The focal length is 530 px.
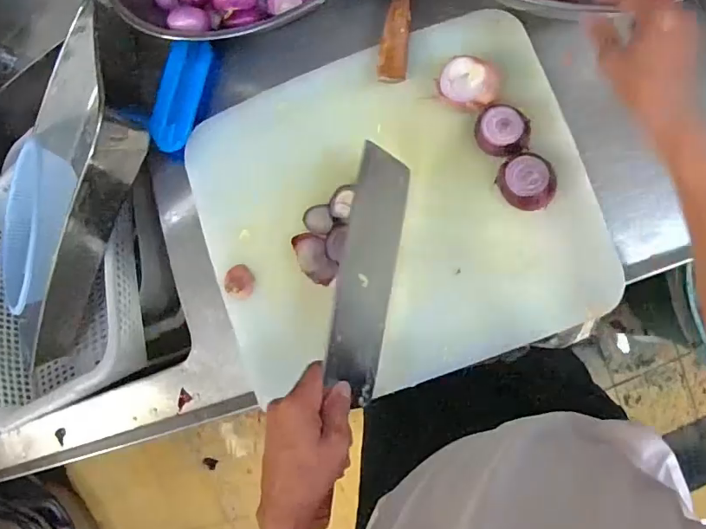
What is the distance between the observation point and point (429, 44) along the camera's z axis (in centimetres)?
51.0

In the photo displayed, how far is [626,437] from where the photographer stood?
16.32 inches

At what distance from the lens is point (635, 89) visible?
12.45 inches

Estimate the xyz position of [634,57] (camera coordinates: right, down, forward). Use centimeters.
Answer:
(18.8, -15.0, 31.3)

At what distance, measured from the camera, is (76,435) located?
655 mm

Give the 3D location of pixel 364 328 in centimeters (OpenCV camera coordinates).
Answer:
(1.0, 5.6, 46.7)

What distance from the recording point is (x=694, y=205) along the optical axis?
1.013 feet

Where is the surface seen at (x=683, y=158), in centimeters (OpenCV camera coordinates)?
(21.9, -7.7, 30.5)

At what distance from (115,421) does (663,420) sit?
136.2cm

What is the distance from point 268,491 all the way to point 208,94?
41.8 cm

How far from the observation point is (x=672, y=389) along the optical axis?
1.300 meters

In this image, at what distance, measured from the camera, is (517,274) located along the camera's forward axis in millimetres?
486

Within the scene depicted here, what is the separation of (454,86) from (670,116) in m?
0.226

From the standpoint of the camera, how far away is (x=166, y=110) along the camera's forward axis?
0.558 metres

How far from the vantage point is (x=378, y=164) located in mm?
454
